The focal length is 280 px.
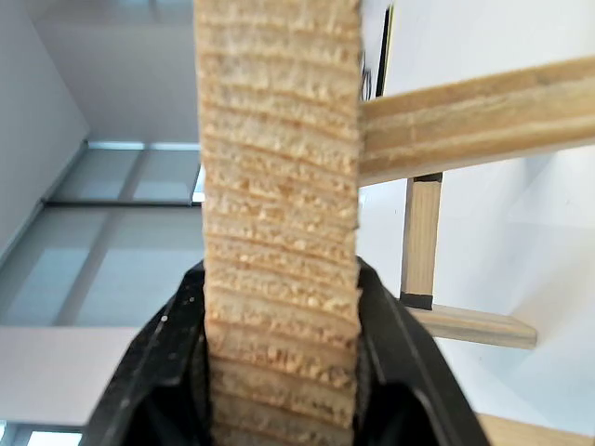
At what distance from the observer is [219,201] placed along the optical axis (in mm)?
61

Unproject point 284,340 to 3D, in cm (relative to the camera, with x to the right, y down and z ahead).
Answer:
(-0.2, 2.1, 5.9)

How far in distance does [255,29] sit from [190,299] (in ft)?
0.20

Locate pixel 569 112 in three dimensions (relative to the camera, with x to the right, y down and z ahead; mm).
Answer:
(77, -35, 78)

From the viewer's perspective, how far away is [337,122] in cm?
6.1

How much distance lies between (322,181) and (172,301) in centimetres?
4.4

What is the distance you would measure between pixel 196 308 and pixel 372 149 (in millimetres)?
63

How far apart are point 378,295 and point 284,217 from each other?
3.0cm

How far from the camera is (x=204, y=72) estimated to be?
62 millimetres

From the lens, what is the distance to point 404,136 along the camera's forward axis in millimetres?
81

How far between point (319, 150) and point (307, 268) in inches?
1.01

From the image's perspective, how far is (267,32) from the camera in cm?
6.1

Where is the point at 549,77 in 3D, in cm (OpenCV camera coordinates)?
(7.1, -4.5, 7.7)

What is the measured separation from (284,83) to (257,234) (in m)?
0.03

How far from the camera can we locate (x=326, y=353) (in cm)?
5.9

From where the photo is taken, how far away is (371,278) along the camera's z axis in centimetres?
7.5

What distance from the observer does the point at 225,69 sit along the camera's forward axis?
2.41 inches

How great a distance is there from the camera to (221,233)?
0.06 metres
